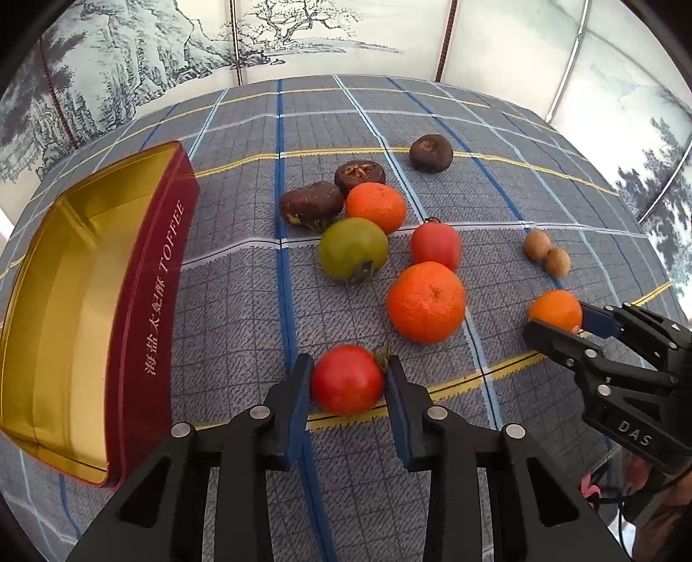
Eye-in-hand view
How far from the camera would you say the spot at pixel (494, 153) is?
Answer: 10.3 in
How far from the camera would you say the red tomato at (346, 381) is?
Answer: 3.9 in
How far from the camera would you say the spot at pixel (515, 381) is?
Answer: 5.1 in
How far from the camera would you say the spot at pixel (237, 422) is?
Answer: 2.7 in
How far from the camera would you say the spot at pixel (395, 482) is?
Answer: 4.0 in
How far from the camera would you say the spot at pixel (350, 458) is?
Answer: 4.3 in
